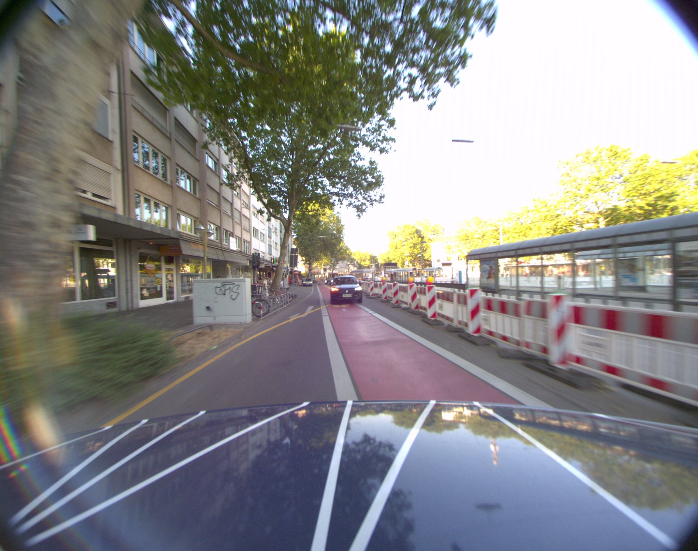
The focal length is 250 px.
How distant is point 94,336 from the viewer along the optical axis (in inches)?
124

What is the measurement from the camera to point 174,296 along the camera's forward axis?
14.4 metres

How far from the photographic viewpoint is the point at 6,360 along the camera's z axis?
2.37m

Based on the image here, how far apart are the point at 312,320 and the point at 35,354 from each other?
287 inches

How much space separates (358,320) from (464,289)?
1056 centimetres

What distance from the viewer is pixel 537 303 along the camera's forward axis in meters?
11.4

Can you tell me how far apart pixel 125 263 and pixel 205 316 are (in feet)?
20.8

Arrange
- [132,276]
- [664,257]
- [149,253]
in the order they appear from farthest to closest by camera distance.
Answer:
[149,253]
[132,276]
[664,257]

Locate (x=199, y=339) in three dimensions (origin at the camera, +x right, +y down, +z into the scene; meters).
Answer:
(-3.94, 1.59, 6.40)

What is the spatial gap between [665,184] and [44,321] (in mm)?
45685

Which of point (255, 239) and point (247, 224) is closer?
point (247, 224)

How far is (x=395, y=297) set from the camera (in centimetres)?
1179

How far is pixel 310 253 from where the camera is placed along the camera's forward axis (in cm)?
4883

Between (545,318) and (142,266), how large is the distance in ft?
61.1

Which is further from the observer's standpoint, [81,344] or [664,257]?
[664,257]

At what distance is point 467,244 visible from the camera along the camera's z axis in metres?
60.5

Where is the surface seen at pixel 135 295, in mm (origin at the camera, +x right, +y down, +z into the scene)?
(-10028, 789, 11460)

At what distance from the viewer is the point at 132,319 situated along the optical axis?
9505 millimetres

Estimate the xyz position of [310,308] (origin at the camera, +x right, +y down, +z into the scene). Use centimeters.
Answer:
(-212, 163, 1315)

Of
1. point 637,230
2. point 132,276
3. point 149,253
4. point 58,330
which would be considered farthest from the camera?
point 149,253

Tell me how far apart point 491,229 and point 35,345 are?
6673 cm

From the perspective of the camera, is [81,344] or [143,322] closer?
[81,344]

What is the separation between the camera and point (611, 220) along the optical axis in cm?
3237
